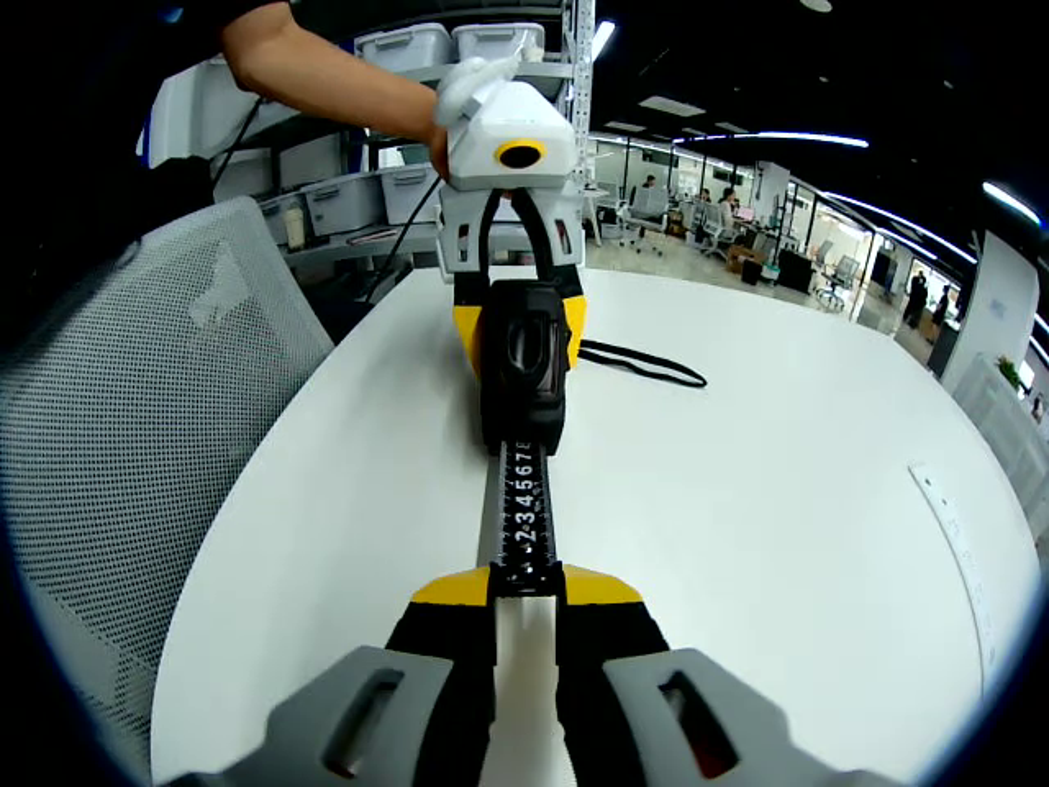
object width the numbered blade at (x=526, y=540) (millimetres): 21
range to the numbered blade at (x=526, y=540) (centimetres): 13.0
